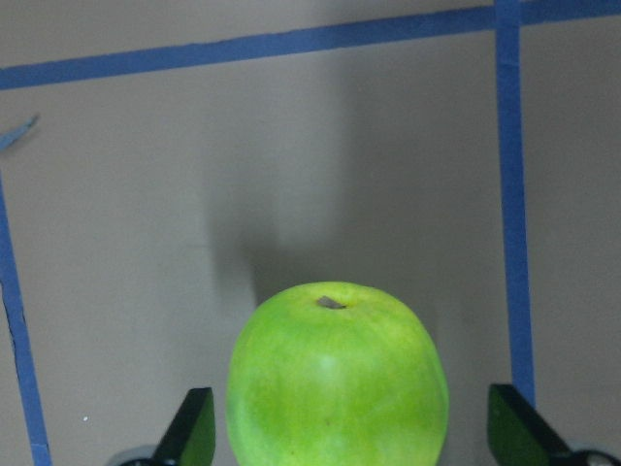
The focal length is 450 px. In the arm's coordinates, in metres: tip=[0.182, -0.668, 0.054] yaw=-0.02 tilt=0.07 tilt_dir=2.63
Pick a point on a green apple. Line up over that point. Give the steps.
Green apple: pixel (337, 382)
Going straight down, the gripper lands at: (348, 396)
Offset right in the picture: about -0.003 m
Offset up in the picture: about 0.011 m
Picture right, in the arm's axes = (cos(yaw), sin(yaw)) = (cos(-0.02), sin(-0.02)) = (1.000, -0.020)
Picture up, in the arm's axes = (-sin(yaw), cos(yaw)) = (0.020, 1.000)
Move = offset right * picture right + offset up * picture up = -0.003 * (1.000, -0.020) + 0.011 * (0.020, 1.000) = (-0.003, 0.011) m
Goal = tip + move = (0.182, -0.668) + (-0.003, 0.011) = (0.179, -0.657) m
Length of the move = sqrt((-0.003)^2 + 0.011^2) = 0.011 m
Lined up already (within 0.02 m)? 0.011 < 0.02, so yes
